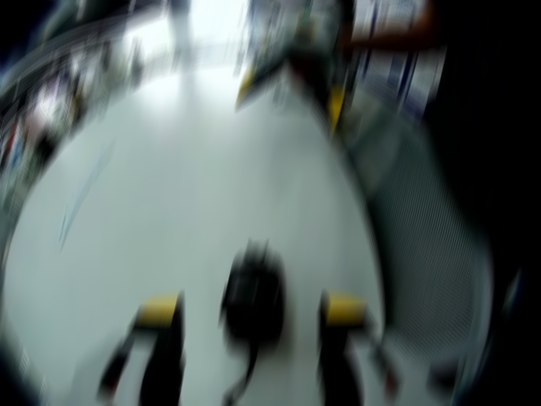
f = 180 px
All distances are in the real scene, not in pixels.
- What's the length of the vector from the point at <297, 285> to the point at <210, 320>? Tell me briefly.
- Around 11.0 cm, point to point.
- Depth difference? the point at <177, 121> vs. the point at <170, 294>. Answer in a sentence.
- That's about 21.5 cm.
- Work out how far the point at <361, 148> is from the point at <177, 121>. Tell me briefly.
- About 45.6 cm, straight-line.
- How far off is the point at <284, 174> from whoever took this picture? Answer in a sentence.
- Its depth is about 29.4 cm.
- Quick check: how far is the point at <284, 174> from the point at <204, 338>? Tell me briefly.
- roughly 26.8 cm
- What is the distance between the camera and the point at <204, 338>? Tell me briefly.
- Estimated at 16.1 cm.
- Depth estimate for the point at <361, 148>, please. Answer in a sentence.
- It's roughly 31.1 cm from the lens.
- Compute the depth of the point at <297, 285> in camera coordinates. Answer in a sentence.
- The depth is 19.9 cm.
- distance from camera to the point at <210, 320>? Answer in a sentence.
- I'd say 17.3 cm.
